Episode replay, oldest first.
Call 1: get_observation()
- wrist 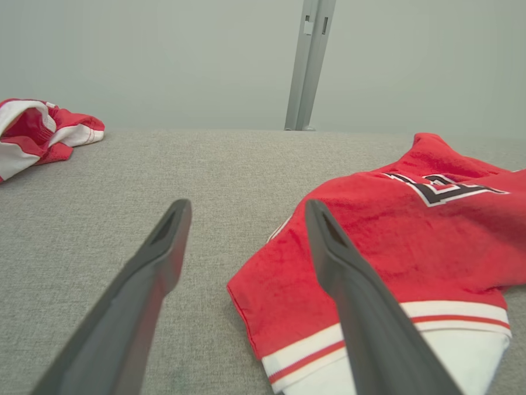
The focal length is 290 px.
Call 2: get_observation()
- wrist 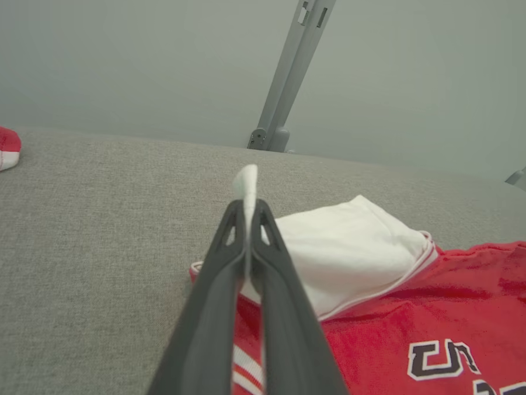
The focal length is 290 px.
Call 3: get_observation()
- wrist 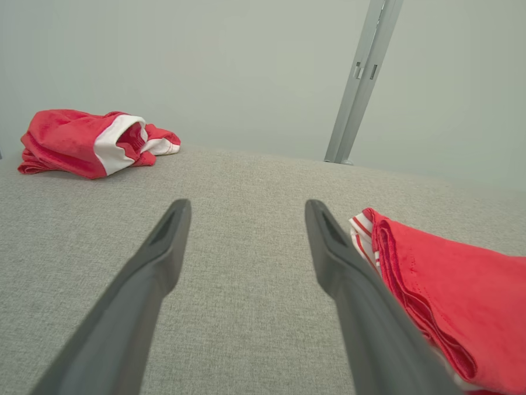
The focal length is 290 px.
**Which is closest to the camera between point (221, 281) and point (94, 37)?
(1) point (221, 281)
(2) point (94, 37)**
(1) point (221, 281)

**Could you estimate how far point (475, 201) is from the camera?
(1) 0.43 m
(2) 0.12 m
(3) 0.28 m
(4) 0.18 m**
(1) 0.43 m

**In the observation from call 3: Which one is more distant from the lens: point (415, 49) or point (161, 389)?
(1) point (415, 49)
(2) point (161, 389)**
(1) point (415, 49)

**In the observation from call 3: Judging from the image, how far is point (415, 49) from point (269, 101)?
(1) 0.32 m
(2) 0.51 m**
(1) 0.32 m

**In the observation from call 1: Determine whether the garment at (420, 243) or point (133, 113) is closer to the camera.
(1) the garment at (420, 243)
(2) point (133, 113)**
(1) the garment at (420, 243)

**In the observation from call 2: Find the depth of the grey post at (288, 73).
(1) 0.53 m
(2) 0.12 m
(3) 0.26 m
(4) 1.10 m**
(1) 0.53 m

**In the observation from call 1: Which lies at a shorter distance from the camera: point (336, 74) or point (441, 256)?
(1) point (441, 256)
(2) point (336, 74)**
(1) point (441, 256)

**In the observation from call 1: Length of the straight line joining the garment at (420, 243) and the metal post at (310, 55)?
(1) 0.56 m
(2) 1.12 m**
(1) 0.56 m

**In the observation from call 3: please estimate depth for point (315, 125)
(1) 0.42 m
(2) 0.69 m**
(2) 0.69 m

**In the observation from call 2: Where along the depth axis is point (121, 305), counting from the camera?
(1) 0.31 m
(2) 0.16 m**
(2) 0.16 m

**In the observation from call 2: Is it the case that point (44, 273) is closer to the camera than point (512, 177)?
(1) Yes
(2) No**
(1) Yes

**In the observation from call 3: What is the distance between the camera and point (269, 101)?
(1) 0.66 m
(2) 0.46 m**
(1) 0.66 m

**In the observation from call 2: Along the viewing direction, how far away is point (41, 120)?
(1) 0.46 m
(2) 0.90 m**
(1) 0.46 m

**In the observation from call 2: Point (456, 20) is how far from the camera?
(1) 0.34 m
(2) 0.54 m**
(2) 0.54 m

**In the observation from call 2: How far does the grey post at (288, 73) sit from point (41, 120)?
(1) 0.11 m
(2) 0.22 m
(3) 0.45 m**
(3) 0.45 m

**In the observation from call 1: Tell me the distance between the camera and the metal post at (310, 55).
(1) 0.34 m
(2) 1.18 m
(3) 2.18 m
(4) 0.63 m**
(4) 0.63 m

